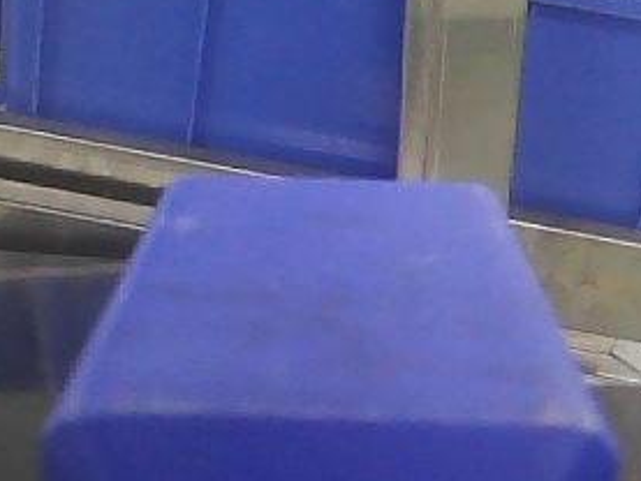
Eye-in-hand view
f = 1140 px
More than 20 cm between the camera and pixel (223, 246)? (yes/no) no
As seen in the photo, which lies farther from the camera: pixel (452, 61) or pixel (285, 463)? pixel (452, 61)
How far from pixel (452, 61) is pixel (445, 311)? [cm] Number only. 53.9
Quick one: depth of pixel (438, 82)? [cm] Number only. 62.4
Need depth of pixel (408, 304) from the camera. [cm] Number only. 9.3
Check the photo: how much farther is pixel (431, 63) than pixel (445, 311)? [cm] Number only. 52.9
how far apart pixel (285, 463) and pixel (431, 63)
[cm] Number only. 55.9
